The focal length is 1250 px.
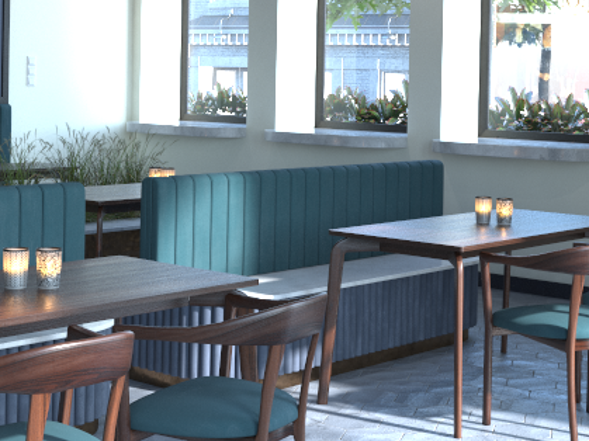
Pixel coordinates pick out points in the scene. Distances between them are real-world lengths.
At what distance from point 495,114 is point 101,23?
142 inches

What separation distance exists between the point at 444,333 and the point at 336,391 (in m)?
1.08

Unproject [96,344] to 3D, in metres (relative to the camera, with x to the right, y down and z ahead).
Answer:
(-0.46, 0.29, 2.97)

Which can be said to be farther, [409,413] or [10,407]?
[409,413]

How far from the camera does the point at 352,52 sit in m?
9.88

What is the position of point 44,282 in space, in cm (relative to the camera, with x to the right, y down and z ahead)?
(-75, 19, 381)

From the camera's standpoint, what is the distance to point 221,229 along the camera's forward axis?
5.86 metres

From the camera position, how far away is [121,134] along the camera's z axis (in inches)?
429

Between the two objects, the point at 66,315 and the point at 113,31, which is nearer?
the point at 66,315

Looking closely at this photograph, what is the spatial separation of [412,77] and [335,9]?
137 cm

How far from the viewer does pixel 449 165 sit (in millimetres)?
8729

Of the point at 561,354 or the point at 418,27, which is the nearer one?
the point at 561,354

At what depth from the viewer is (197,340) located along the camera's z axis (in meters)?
3.45

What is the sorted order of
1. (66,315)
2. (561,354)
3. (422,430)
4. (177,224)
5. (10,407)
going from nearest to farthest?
1. (66,315)
2. (10,407)
3. (422,430)
4. (177,224)
5. (561,354)

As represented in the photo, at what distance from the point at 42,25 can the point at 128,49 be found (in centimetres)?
93

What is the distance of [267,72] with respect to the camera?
9826 mm

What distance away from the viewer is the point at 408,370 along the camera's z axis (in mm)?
6144

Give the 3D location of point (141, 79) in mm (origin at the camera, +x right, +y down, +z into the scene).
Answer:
(-1337, -1233, 10849)

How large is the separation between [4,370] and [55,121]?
766 cm

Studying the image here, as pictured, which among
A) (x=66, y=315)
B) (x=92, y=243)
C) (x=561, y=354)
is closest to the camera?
(x=66, y=315)

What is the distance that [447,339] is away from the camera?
22.0 feet

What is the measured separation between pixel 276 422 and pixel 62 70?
7241mm

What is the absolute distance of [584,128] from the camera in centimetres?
855
